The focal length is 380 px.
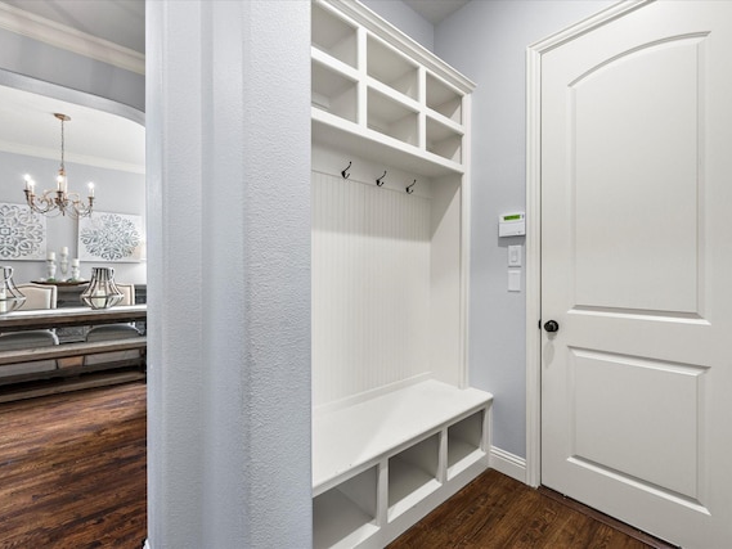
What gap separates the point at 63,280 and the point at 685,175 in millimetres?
6569

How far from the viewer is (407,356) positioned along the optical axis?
2.29 meters

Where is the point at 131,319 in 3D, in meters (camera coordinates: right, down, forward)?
(-2.29, 0.44, 3.87)

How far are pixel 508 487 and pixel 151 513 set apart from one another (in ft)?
5.27

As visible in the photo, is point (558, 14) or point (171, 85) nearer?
point (171, 85)

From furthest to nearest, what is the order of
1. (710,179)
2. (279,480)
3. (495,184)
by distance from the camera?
(495,184)
(710,179)
(279,480)

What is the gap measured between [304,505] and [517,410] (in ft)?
4.20

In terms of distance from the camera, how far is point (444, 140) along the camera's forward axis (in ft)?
7.51

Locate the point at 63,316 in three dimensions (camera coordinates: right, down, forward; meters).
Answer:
(-2.57, 0.36, 3.38)

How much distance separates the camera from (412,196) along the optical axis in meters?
2.30

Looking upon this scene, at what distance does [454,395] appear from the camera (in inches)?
84.3

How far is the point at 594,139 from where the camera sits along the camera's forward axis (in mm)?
1716

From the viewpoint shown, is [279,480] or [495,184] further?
[495,184]

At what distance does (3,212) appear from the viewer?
5.07 metres

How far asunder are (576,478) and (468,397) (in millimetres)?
610

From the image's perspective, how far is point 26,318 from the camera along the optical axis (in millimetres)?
3221

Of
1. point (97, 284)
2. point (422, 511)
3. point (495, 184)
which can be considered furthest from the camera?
point (97, 284)

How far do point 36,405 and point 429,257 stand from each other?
3.51 metres

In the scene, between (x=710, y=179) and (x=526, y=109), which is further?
(x=526, y=109)

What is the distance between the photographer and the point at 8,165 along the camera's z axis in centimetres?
509

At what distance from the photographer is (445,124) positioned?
2.09 meters

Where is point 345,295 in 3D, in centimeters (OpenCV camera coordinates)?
(-10, 11, 199)

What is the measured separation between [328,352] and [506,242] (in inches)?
43.7
